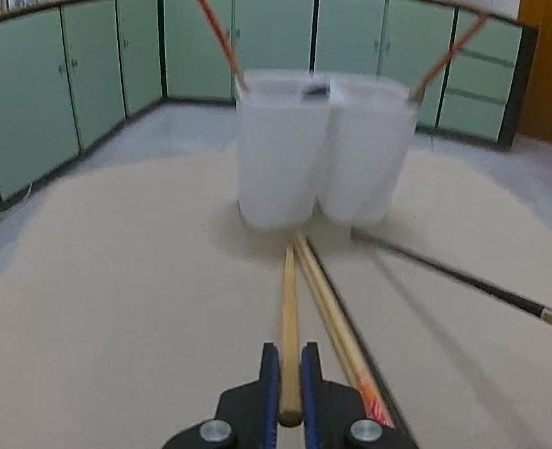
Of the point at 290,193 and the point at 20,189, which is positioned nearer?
the point at 290,193

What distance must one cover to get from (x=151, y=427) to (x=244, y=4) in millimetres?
2243

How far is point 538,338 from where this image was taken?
0.244 metres

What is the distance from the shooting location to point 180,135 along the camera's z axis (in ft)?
6.397

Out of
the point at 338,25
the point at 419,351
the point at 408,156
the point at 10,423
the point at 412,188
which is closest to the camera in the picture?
the point at 10,423

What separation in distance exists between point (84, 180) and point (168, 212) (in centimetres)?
14.4

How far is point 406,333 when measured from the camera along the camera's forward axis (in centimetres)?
25.3

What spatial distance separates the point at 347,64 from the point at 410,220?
1885mm

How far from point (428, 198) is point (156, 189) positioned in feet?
0.961

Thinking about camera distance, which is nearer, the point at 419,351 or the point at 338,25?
the point at 419,351

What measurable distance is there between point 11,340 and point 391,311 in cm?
28.3

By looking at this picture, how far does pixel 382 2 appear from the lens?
176.9cm

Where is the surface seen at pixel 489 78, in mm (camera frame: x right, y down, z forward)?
(1139, -820, 1808)

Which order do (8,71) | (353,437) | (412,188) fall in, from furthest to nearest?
(8,71) > (412,188) > (353,437)

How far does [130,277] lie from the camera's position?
0.294 metres

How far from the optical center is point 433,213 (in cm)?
38.4

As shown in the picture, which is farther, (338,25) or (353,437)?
(338,25)

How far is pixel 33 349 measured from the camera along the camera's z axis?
0.751 ft

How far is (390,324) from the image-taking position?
260mm

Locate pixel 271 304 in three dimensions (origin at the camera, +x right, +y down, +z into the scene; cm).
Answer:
(-0.3, 5.7, 27.5)

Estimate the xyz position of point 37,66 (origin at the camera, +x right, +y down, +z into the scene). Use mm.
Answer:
(-967, -667, 1293)

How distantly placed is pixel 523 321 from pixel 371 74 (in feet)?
6.560

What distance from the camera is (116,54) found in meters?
1.802
